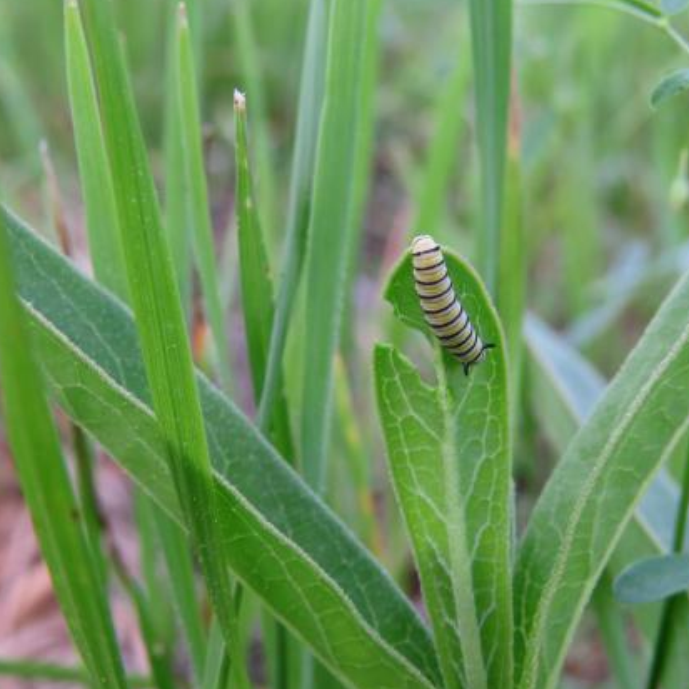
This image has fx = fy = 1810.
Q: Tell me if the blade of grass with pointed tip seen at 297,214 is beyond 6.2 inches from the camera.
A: yes
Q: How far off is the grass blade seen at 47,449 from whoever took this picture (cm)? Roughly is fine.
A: approx. 25 centimeters
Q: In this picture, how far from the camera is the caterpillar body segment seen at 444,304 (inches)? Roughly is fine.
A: approx. 10 inches
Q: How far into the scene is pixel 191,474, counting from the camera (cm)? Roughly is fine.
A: approx. 27 centimeters
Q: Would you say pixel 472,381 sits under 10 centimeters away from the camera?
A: no
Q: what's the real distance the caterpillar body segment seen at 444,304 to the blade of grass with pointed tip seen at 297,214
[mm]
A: approx. 70 millimeters
